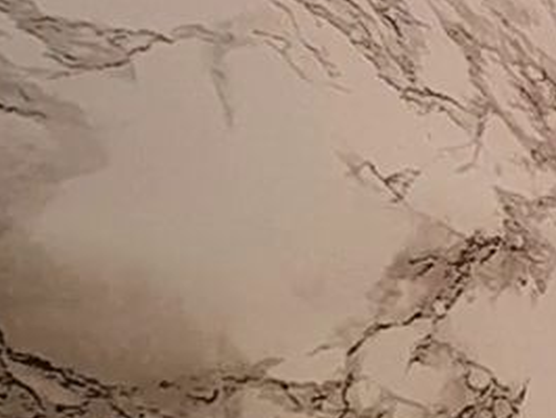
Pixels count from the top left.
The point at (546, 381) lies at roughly 0.254 metres from the camera.
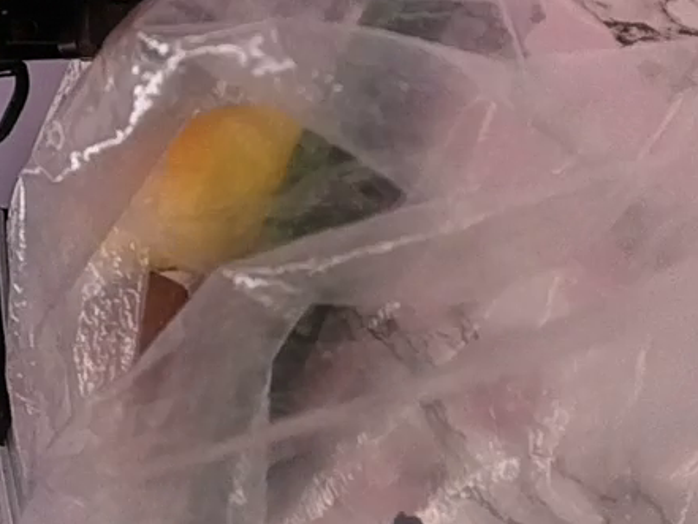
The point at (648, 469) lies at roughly 0.101 metres from the camera.
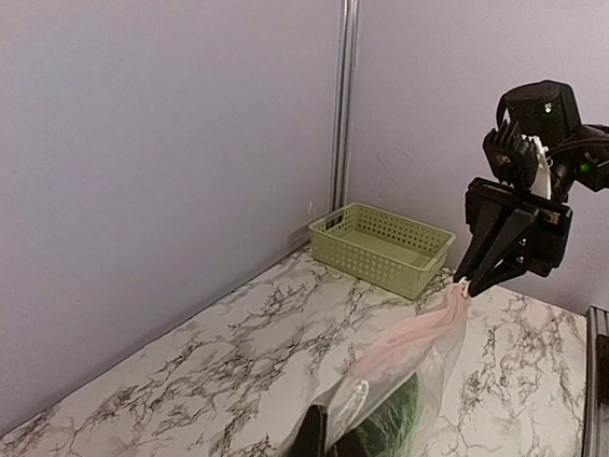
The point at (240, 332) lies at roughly 0.632 metres from the camera.
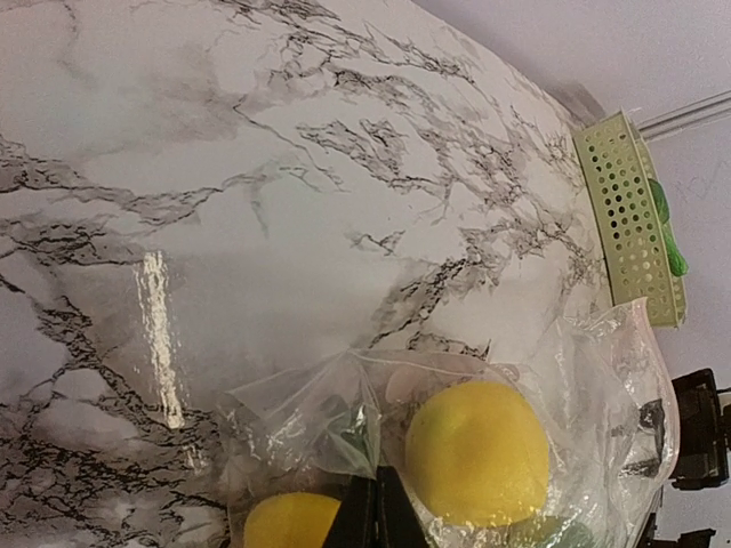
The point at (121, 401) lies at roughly 0.101 metres from the camera.
